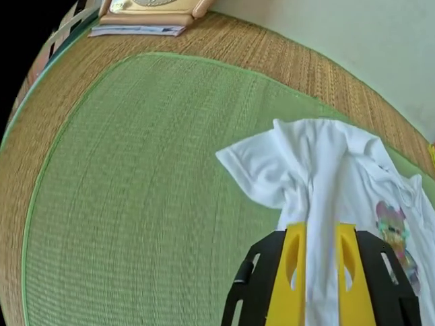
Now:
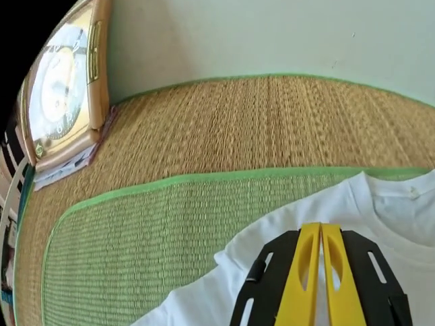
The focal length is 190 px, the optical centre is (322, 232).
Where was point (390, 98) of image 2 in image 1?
[375, 96]
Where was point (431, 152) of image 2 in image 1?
[387, 133]
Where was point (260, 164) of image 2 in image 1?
[303, 91]
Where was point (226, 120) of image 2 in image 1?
[286, 62]
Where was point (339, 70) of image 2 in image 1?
[352, 67]
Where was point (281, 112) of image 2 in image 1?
[315, 74]
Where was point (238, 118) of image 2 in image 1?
[292, 65]
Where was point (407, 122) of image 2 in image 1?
[379, 113]
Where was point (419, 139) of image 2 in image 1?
[383, 124]
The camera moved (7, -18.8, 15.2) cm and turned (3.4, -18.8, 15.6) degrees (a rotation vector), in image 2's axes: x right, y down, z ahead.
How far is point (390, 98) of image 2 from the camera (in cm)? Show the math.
Same point in image 1: (375, 96)
Lens distortion: too large to triangulate
Depth by eye: about 35.4 cm
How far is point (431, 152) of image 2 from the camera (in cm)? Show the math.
Same point in image 1: (387, 133)
Lens distortion: too large to triangulate
Depth by eye: about 30.7 cm
